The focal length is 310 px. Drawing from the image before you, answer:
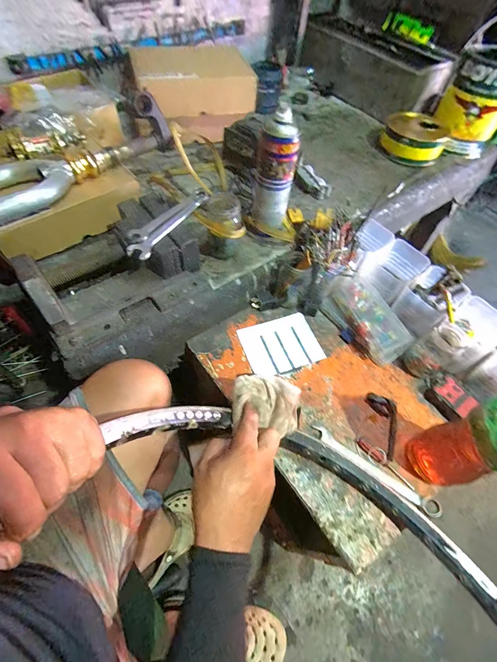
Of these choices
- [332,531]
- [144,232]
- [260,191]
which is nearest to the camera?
[332,531]

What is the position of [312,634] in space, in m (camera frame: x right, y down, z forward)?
(0.149, 0.712, 0.724)

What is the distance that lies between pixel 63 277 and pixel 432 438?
1.956 ft

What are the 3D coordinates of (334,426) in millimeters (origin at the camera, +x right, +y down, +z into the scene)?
(143, 158, 510)

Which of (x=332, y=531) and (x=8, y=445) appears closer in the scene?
(x=8, y=445)

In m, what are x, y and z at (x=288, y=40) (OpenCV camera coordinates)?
(0.131, -0.949, 1.007)

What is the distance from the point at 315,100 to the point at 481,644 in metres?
1.538

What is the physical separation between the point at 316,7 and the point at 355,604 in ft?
5.417

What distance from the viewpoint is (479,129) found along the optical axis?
808 mm

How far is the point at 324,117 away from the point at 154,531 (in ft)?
3.934

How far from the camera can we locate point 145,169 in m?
0.740

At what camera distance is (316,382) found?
0.550m

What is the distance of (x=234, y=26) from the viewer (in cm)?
87.4

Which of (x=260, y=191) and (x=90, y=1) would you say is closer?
(x=260, y=191)

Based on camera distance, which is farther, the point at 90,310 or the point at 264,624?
the point at 264,624

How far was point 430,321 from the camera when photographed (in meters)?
0.562

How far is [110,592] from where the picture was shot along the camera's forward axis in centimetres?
40.5

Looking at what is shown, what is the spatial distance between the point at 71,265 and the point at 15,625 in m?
0.419

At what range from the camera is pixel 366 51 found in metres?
0.898

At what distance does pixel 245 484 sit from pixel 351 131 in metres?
0.997

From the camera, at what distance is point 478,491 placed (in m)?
0.922

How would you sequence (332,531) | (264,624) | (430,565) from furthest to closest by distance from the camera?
(430,565)
(264,624)
(332,531)

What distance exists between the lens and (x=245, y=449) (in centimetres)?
35.0
